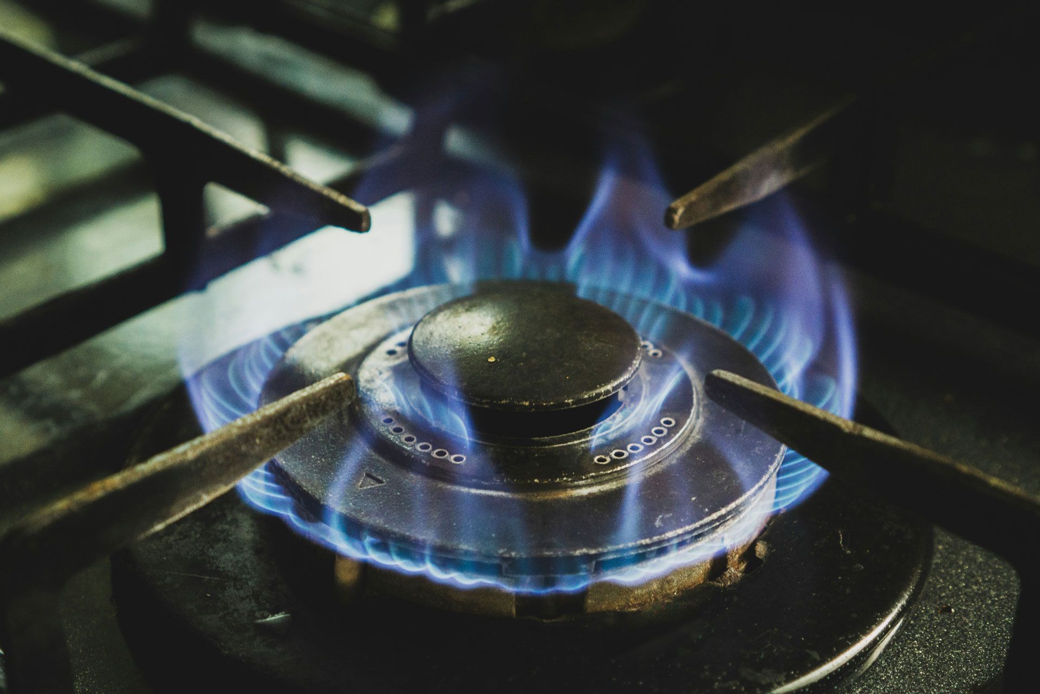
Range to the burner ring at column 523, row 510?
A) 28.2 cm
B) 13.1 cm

A)

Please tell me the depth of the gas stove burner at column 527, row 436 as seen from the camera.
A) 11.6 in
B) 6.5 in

A)

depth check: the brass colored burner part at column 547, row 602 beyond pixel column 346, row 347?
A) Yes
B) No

B)

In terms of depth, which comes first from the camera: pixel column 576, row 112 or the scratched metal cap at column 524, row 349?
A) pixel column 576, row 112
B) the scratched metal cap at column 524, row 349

B)

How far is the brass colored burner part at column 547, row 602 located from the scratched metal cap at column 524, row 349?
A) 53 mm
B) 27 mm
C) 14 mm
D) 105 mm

A)

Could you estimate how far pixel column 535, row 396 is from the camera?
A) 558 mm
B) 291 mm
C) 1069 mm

B)

